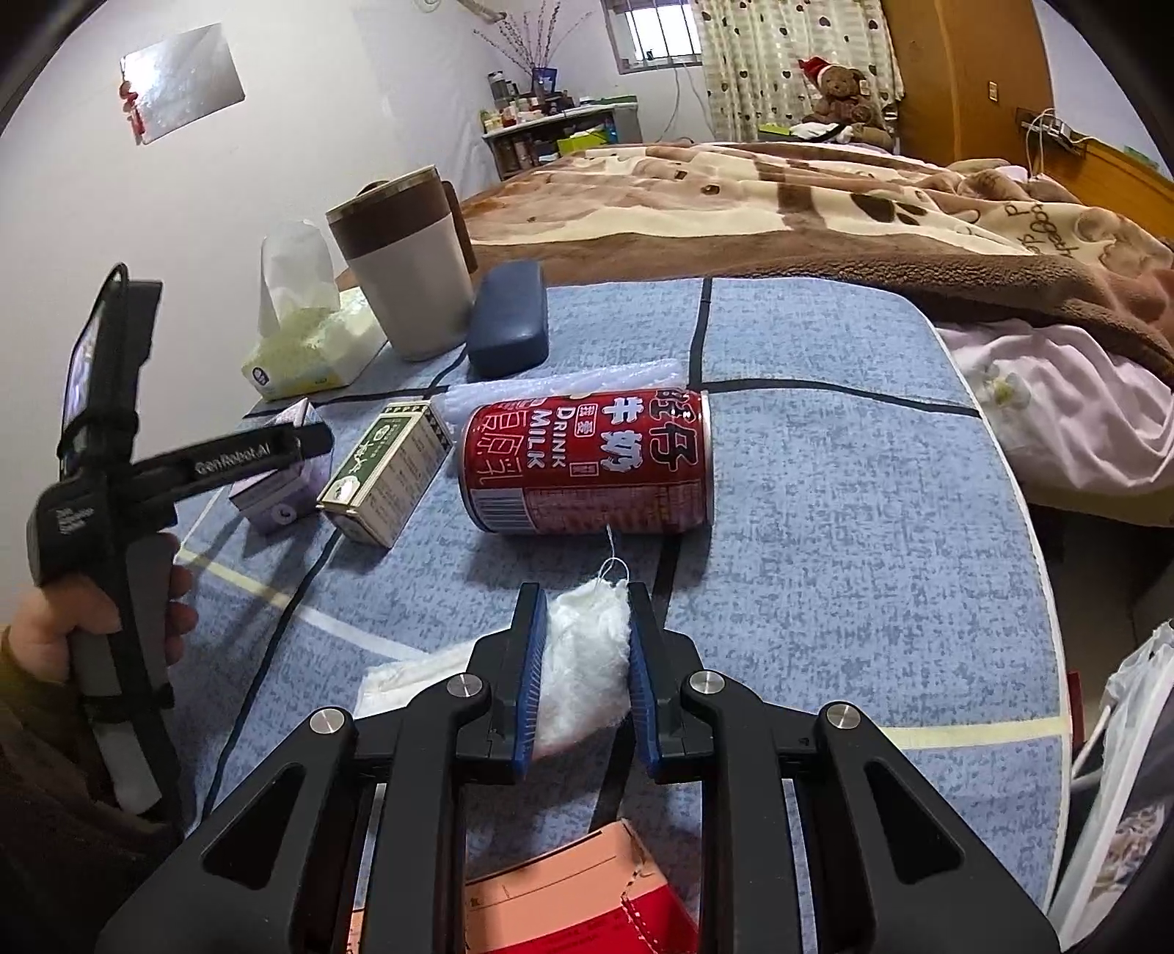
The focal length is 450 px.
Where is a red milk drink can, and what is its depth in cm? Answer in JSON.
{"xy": [625, 461], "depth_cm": 13.6}
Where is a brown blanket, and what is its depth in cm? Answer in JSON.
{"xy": [739, 220], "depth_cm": 52.1}
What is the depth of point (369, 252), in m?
0.248
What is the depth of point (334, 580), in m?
0.184
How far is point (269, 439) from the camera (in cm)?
15.3
